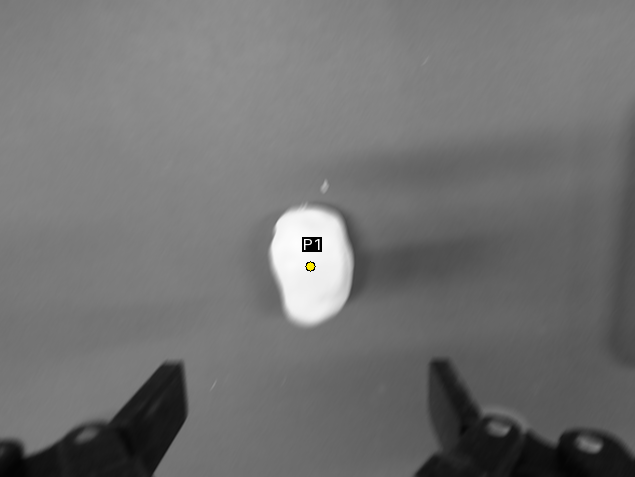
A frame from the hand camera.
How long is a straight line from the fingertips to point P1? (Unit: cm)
14.4 cm
